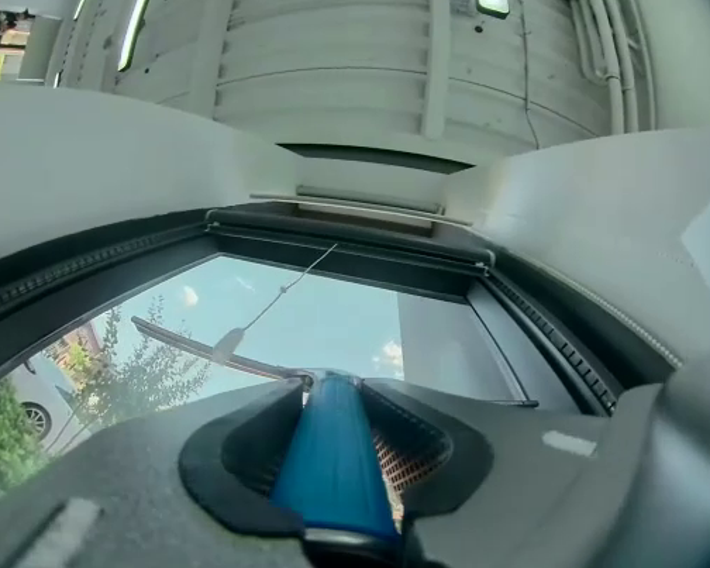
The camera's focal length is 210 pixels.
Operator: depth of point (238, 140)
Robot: Approx. 508 mm
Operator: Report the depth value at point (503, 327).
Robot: Approx. 299 mm
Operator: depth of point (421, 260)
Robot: Approx. 409 mm
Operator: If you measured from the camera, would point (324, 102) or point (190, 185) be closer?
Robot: Point (190, 185)
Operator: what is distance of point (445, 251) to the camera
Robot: Approx. 418 mm
